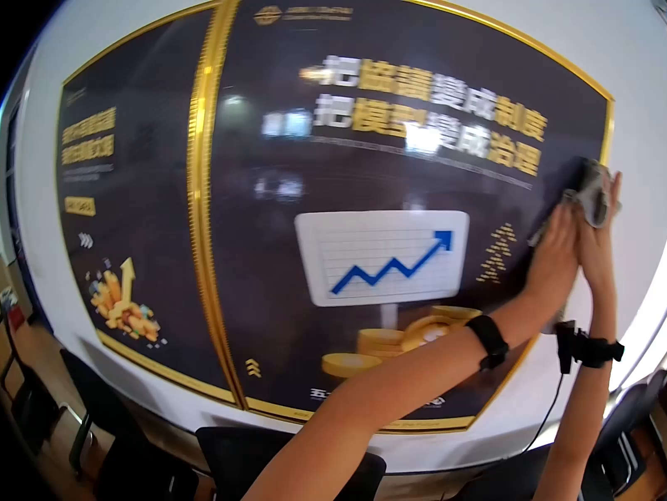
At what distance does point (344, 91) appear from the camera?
20.8cm

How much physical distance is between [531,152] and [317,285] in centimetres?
28.7

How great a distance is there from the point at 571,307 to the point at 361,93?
1.242 feet

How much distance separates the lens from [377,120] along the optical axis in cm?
21.5

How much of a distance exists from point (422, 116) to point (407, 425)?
0.52m

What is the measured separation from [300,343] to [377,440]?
57.6cm

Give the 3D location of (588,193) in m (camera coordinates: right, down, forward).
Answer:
(0.271, -0.065, 0.167)

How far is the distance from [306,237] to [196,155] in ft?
0.53

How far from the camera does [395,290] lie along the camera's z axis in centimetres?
28.6

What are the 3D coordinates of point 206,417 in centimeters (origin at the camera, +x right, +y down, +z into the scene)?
(-35.4, 43.5, 51.7)

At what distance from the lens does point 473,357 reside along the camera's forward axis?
0.20 meters

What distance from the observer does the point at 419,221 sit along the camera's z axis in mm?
253

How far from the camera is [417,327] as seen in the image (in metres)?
0.30

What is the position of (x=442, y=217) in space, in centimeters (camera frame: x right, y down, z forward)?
(11.2, -3.5, 24.8)

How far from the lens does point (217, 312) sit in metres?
0.33

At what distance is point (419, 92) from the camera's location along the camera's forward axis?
0.647 feet

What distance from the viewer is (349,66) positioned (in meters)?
0.20
